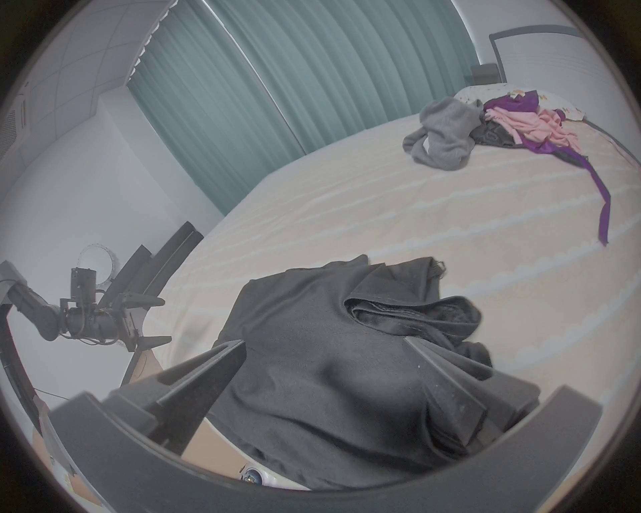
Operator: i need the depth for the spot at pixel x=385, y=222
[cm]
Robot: 25.2 centimetres.
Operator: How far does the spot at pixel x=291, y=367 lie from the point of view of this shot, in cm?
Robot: 15.2 centimetres.
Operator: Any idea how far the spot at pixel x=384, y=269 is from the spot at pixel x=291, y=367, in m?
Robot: 0.141 metres.
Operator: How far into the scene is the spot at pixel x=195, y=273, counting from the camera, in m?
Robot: 0.541 metres.
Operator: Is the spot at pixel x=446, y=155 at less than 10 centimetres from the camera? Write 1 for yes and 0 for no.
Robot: 0
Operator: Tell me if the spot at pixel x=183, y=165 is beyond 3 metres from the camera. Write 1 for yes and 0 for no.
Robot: 0
